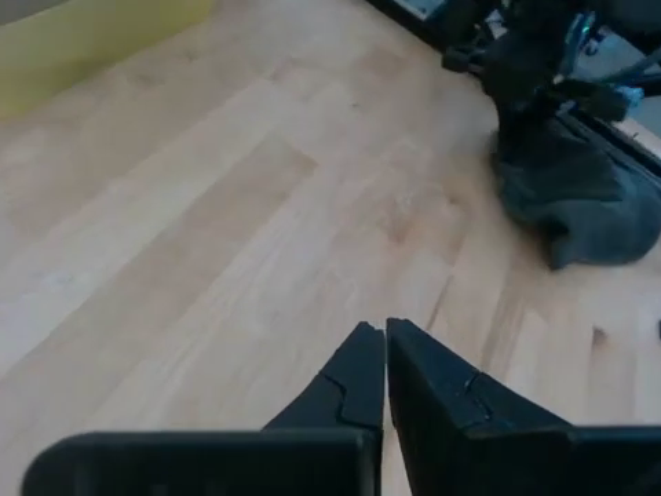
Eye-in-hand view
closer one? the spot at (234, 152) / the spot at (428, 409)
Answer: The spot at (428, 409).
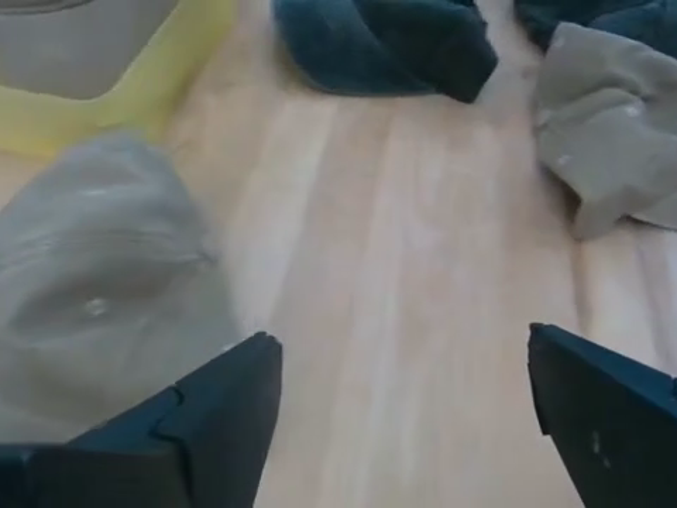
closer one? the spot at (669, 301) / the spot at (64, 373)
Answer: The spot at (64, 373).
